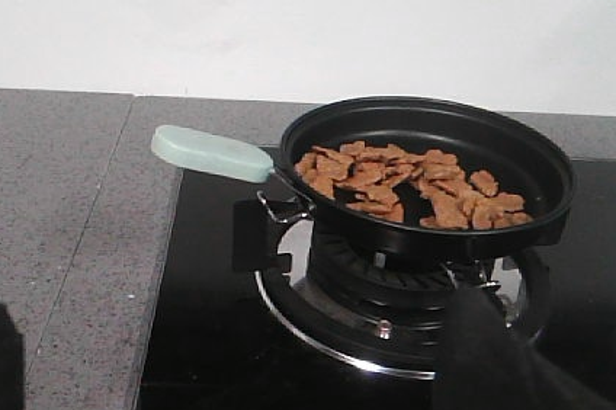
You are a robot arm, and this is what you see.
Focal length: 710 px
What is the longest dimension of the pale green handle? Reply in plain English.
Estimated 63 millimetres.
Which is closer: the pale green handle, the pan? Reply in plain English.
That would be the pale green handle.
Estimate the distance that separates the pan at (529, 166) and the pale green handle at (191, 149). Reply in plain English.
221 millimetres
